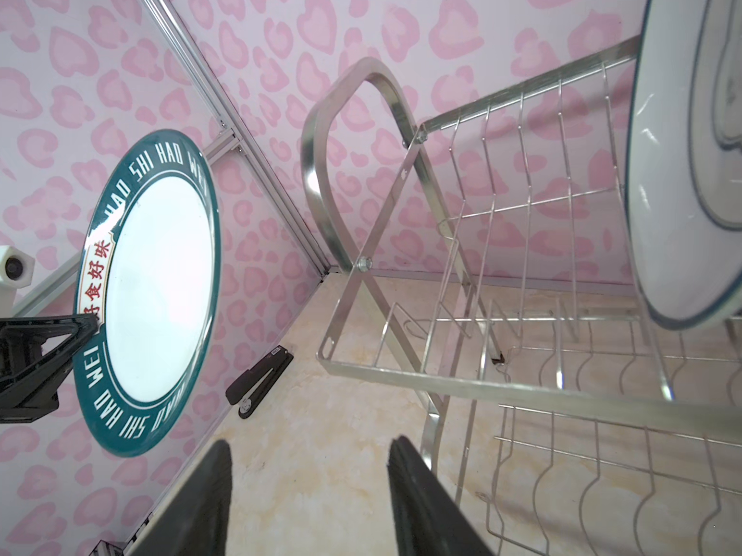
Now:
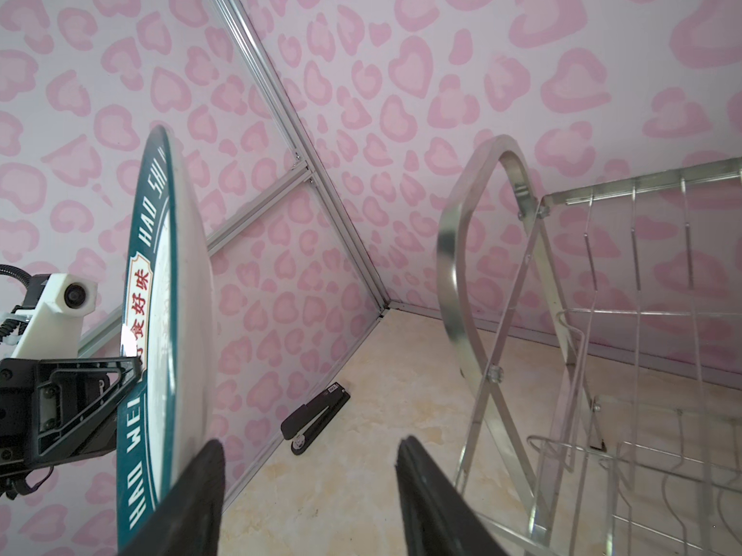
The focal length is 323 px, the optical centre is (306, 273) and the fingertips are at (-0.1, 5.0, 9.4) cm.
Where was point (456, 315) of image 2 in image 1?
[322, 212]
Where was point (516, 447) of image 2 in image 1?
[396, 332]
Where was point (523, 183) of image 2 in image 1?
[397, 105]
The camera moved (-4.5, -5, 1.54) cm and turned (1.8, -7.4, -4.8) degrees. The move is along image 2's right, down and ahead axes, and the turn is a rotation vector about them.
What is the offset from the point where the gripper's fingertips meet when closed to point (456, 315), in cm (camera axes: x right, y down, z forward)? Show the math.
Match in image 1: (322, 212)
Lens distortion: small
Without the rotation = (322, 212) rotated by (-1.8, 7.4, 4.8) degrees = (369, 225)
Shift in y = 225 - 315 = -90 px
Pixels from centre = 225 - 273 = -48 px
Depth = (focal length · move down - pixels from centre · move ahead) / shift = (323 · (-5) - (-48) · 1.54) / (-90) = (-1615 - (-73.92)) / (-90) = -1541.08 / (-90) = 17.1 cm
Right of the camera = (x - centre x) · depth / focal length = (456 - 306) · 17.1 / 323 = 7.9 cm
Down from the camera = (y - centre y) · depth / focal length = (315 - 273) · 17.1 / 323 = 2.2 cm
Offset = (right, down, depth) - fingertips = (7.9, 2.2, 17.1) - (-0.1, 5.0, 9.4) = (8.0, -2.8, 7.7) cm
Between the fingers? no
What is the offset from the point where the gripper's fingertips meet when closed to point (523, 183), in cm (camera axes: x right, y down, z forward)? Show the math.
Match in image 1: (397, 105)
Lens distortion: small
Without the rotation = (397, 105) rotated by (-1.8, 7.4, 4.8) degrees = (456, 120)
Shift in x = 456 - 523 = -67 px
Pixels from centre = 456 - 306 = 150 px
Depth = (focal length · move right - pixels from centre · move ahead) / shift = (323 · (-4.5) - 150 · 1.54) / (-67) = (-1453.5 - 231) / (-67) = -1684.5 / (-67) = 25.1 cm
Right of the camera ≈ 16.9 cm
Down from the camera ≈ -6.6 cm
Offset = (right, down, depth) - fingertips = (16.9, -6.6, 25.1) - (-0.1, 5.0, 9.4) = (17.0, -11.6, 15.7) cm
Between the fingers? no
